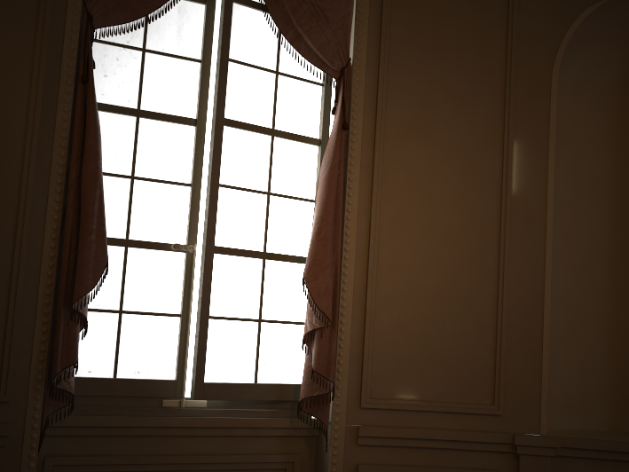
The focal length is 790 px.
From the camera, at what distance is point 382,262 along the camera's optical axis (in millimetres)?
3850

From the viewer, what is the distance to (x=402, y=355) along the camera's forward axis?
381cm

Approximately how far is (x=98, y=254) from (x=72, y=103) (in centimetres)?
67

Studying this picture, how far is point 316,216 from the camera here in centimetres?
376

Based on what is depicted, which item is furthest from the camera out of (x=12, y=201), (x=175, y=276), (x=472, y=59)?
(x=472, y=59)

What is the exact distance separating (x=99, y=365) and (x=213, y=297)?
593 millimetres

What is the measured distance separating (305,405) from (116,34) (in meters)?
1.93

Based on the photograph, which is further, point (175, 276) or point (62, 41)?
point (175, 276)

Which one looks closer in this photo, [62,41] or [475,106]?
[62,41]

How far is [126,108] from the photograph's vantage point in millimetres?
3740

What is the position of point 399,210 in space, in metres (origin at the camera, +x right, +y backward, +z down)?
(0.42, -3.89, -0.13)

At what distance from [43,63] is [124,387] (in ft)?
4.80

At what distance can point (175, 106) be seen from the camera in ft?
12.6

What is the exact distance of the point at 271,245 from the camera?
3.91 metres

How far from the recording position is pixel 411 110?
396 centimetres

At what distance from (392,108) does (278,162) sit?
0.64m

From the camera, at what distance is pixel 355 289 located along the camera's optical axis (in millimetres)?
3816

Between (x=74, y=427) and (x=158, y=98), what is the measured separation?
1573 millimetres

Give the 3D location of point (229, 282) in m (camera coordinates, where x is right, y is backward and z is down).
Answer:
(-0.41, -3.77, 0.22)

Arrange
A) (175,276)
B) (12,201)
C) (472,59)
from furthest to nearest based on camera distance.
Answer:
(472,59) > (175,276) > (12,201)

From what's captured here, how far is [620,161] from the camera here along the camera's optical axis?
169 inches

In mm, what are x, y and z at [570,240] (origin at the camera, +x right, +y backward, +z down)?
(1372, -4171, 26)
